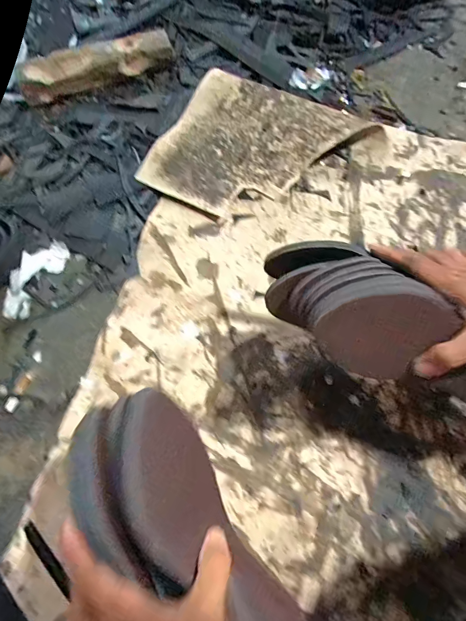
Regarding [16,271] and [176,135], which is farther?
[176,135]

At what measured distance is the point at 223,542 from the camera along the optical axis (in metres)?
0.30

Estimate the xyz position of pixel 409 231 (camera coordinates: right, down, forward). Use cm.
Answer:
(27.1, -12.1, 58.6)

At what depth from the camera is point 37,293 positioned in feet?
1.89

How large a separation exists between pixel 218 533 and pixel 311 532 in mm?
203

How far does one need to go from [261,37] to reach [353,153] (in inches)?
12.06

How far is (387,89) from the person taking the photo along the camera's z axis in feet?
2.26

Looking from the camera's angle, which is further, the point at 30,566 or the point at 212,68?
the point at 212,68

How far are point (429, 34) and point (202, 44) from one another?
432 mm

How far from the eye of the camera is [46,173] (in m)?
0.64

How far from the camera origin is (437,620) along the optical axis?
432mm

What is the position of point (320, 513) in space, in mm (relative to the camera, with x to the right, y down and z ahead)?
(107, 249, 467)

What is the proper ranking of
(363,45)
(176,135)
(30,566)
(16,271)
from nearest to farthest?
1. (30,566)
2. (16,271)
3. (176,135)
4. (363,45)

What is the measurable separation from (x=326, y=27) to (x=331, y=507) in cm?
82.3

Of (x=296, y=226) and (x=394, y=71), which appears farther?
(x=394, y=71)

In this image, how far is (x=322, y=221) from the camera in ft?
1.98

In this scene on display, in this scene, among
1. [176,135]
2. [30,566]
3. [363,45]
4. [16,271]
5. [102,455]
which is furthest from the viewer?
[363,45]

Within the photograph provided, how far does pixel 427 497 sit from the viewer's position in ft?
1.53

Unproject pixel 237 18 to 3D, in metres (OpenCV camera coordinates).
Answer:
(0.008, -0.549, 0.717)

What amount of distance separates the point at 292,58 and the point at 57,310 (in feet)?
2.04

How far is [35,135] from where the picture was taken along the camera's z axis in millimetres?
653

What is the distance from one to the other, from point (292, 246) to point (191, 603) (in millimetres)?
332

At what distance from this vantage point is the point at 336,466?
48.6 cm
